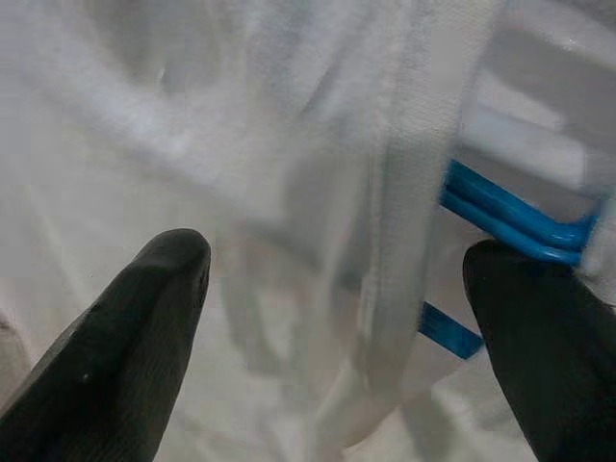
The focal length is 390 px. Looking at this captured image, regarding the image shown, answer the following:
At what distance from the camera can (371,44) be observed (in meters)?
0.08

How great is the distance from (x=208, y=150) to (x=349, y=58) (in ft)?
0.20

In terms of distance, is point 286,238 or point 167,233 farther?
point 286,238

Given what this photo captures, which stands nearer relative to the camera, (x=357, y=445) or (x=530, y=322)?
(x=530, y=322)

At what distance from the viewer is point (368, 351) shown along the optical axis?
129mm

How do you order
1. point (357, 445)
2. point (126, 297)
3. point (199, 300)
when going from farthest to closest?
point (357, 445), point (199, 300), point (126, 297)

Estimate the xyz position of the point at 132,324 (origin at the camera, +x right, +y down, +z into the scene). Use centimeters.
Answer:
(-2.8, 1.5, 6.2)

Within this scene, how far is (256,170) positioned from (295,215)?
0.02 metres

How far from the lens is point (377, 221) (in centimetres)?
9.2

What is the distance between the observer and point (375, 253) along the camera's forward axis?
97mm

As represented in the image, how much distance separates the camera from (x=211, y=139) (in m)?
0.12

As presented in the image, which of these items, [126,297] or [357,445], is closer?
[126,297]

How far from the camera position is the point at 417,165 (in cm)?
8.2

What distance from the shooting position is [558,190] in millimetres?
86

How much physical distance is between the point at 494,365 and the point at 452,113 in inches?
2.22

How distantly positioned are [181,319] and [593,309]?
0.08 m

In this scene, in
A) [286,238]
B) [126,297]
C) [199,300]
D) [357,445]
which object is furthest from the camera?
[357,445]

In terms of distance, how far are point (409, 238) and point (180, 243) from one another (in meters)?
0.05

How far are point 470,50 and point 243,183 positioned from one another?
2.96 inches

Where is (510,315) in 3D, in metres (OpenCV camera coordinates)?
(0.040, 0.017, 0.077)

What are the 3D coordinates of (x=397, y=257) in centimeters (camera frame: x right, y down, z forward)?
(2.1, 0.7, 9.5)

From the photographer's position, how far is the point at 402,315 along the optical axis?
0.10 m

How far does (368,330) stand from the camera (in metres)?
0.12
